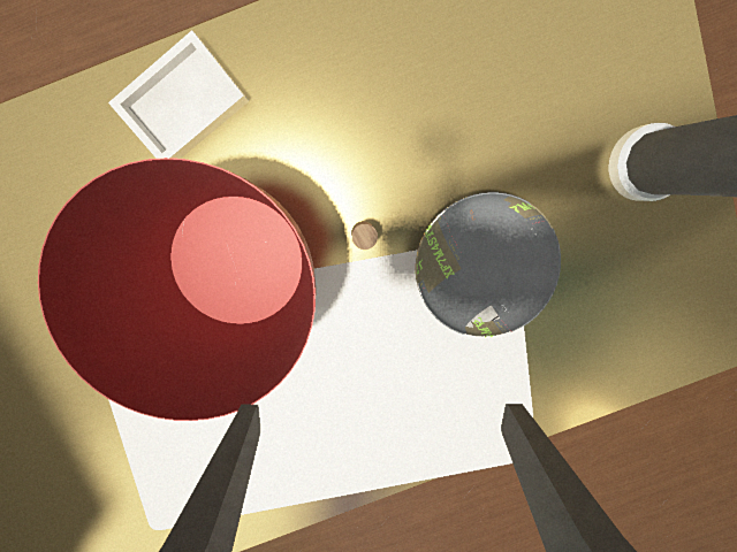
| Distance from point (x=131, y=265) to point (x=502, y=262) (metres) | 0.422 |
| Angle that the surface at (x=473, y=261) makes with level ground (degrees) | 0 |
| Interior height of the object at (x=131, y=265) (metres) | 0.178 |
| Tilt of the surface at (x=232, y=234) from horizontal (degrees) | 0 |
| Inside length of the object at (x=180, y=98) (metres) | 0.101 |
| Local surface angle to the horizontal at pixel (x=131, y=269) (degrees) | 79 |
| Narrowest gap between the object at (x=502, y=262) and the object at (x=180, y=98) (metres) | 0.246 |
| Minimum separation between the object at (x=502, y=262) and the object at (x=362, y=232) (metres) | 0.048 |
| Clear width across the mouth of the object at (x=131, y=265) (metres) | 0.210 |
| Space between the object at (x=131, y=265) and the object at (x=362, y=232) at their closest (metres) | 0.051 |
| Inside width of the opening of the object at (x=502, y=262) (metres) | 0.166 |
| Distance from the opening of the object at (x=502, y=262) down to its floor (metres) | 0.043 |
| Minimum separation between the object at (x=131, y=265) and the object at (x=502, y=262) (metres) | 0.119 |
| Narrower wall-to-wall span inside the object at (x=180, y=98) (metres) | 0.064 |
